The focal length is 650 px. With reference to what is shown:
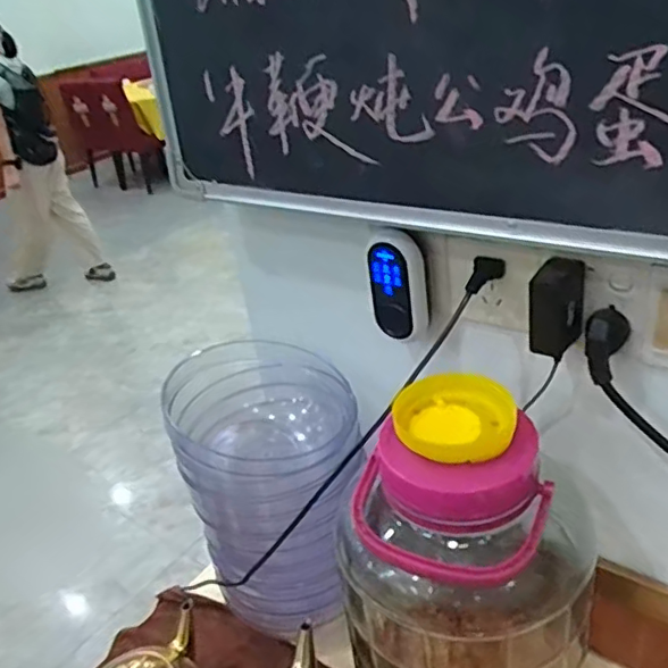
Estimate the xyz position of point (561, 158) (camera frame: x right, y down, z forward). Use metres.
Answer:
(0.152, -0.117, 0.436)

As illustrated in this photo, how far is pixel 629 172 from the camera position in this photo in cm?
41.5

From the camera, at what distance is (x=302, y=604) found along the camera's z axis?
0.699 metres

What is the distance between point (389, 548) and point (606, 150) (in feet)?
1.049

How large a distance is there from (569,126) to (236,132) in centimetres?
31.1

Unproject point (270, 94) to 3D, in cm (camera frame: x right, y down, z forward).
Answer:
(-5.4, -20.6, 56.3)

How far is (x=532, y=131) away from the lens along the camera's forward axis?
44.2 cm

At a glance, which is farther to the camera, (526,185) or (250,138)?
(250,138)

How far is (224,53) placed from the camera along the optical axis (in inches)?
22.46

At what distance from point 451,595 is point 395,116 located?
1.229ft

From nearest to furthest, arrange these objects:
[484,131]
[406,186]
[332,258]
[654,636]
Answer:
[484,131]
[406,186]
[654,636]
[332,258]

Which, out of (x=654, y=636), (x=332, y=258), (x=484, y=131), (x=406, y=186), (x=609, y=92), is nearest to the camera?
(x=609, y=92)

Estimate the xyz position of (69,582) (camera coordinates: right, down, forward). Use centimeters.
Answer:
(-73.9, 69.5, 182.8)

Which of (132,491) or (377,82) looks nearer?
(377,82)

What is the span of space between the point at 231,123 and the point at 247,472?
1.095ft

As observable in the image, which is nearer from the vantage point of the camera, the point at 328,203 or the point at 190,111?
the point at 328,203

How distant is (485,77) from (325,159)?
0.512ft

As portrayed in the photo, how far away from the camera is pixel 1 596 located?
5.900 ft

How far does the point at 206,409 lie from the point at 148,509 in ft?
4.363

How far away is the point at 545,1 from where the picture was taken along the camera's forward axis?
402 millimetres

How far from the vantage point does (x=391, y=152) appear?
0.513 m

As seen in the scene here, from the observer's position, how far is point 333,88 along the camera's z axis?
523 millimetres

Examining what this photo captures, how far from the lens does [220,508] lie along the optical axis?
25.76 inches
